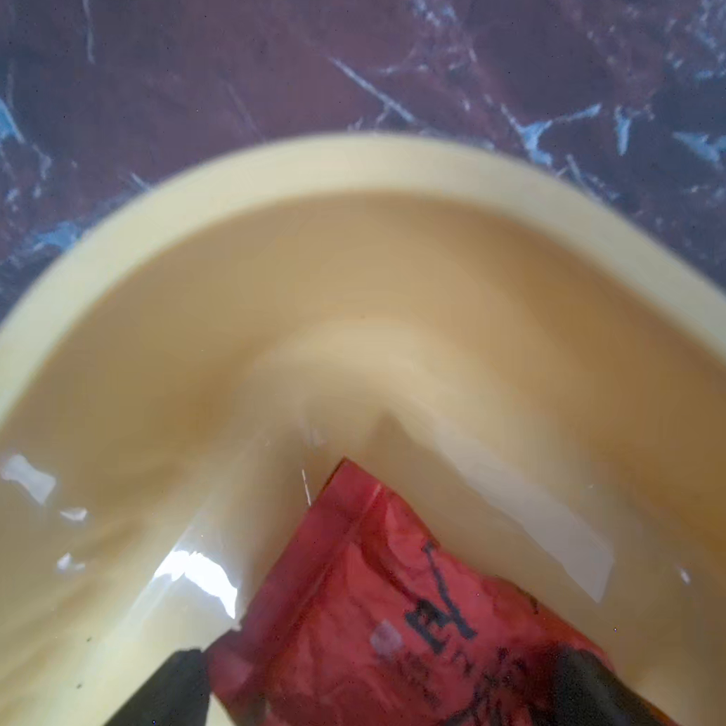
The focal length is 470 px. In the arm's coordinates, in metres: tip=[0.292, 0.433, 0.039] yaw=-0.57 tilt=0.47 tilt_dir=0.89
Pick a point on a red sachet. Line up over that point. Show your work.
Red sachet: at (381, 676)
Going straight down, the gripper lands at: (379, 674)
Gap right in the image ≈ -0.001 m
Gap up in the image ≈ 0.003 m
Image right, in the arm's axes = (cos(yaw), sin(yaw)) = (cos(-0.57), sin(-0.57)) = (0.842, -0.540)
Image up, in the arm's axes = (-sin(yaw), cos(yaw)) = (0.540, 0.842)
Move = gap right × image right + gap up × image up = -0.001 × (0.842, -0.540) + 0.003 × (0.540, 0.842) = (0.001, 0.003) m
Target = tip + move = (0.292, 0.433) + (0.001, 0.003) = (0.293, 0.436) m
Length of the move = √(0.001² + 0.003²) = 0.003 m
Lined up already (within 0.02 m)? 0.003 < 0.02, so yes
